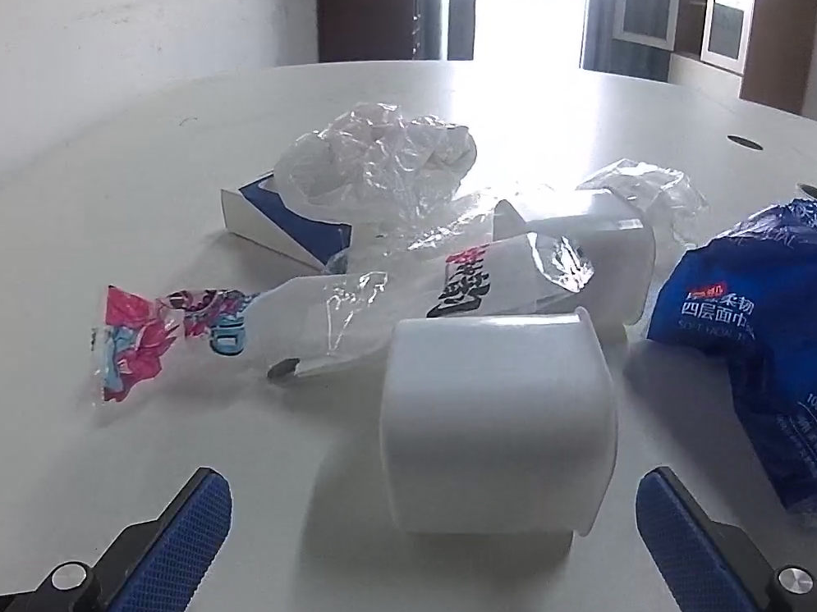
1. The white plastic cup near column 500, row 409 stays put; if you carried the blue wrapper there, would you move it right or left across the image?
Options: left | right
left
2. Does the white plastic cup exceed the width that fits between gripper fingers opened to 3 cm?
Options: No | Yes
Yes
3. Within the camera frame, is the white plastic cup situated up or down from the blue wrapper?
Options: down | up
down
